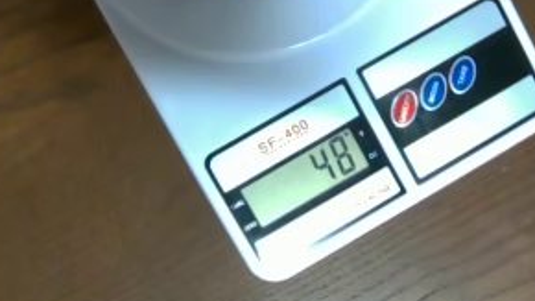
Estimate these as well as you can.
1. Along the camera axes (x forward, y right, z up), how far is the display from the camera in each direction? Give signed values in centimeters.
(24.9, 1.9, -1.6)
